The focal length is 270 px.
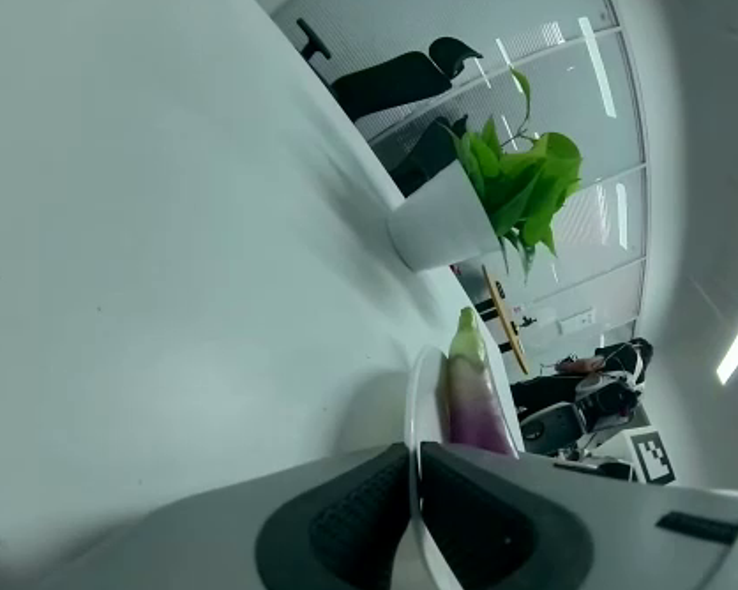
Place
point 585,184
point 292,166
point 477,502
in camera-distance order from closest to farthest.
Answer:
point 477,502 → point 292,166 → point 585,184

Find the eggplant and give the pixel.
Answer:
[474,398]

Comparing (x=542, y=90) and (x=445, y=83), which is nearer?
(x=445, y=83)

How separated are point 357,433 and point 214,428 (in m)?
0.073

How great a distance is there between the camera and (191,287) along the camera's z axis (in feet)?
0.300

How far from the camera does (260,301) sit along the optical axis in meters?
0.116

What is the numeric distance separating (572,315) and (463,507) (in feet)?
11.475

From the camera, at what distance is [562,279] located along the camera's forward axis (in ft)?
7.662

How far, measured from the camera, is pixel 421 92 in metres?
0.953

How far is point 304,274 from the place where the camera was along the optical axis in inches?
5.81

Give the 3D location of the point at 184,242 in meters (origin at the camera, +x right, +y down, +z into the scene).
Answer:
(-0.072, -0.021, 0.095)

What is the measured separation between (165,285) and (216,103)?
12.5 centimetres

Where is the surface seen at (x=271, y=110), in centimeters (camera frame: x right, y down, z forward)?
(-7.9, -14.2, 18.5)

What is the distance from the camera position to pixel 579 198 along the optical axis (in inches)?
70.35

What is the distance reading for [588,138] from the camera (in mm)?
1469

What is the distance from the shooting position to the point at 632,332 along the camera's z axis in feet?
8.852

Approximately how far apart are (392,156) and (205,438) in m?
2.069

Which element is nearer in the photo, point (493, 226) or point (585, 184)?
point (493, 226)
